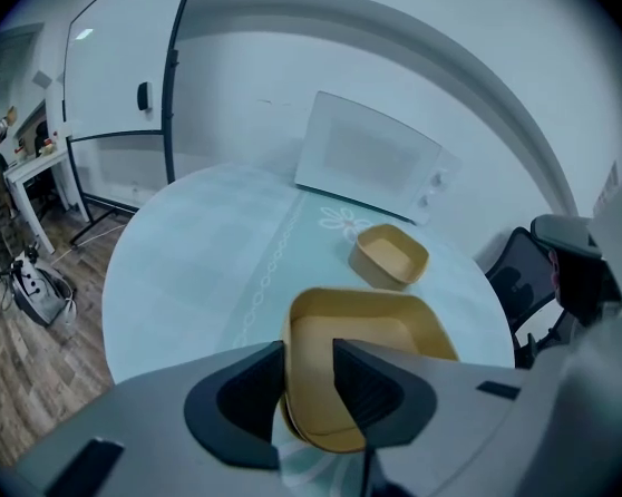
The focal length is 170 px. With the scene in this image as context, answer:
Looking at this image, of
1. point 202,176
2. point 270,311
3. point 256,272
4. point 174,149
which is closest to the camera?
point 270,311

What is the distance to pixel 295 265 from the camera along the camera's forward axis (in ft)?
0.79

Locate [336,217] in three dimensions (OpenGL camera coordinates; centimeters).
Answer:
(5.9, 7.3, -39.4)

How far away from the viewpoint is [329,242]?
0.31 metres

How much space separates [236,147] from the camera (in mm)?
759

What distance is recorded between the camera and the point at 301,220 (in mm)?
343

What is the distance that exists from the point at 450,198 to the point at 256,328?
1.09m

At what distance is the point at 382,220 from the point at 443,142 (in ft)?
2.01

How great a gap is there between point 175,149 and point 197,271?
1.07 metres

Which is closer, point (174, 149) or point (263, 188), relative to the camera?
point (263, 188)

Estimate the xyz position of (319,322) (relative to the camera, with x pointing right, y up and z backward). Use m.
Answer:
(0.007, -0.063, -0.134)

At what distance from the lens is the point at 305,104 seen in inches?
24.37

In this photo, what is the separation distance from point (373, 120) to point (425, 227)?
1.369 feet

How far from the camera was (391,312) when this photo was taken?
156 mm

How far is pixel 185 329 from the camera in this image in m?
0.13

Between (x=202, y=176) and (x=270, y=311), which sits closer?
(x=270, y=311)

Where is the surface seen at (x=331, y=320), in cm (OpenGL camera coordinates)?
(1.8, -6.2, -13.8)

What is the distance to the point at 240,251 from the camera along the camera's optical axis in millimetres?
232

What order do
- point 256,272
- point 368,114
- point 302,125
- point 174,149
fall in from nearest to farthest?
point 256,272, point 368,114, point 302,125, point 174,149

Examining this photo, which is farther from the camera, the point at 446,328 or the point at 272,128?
the point at 272,128

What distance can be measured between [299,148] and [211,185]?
52.8 centimetres

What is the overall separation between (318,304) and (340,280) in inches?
4.47

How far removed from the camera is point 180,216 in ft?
0.83
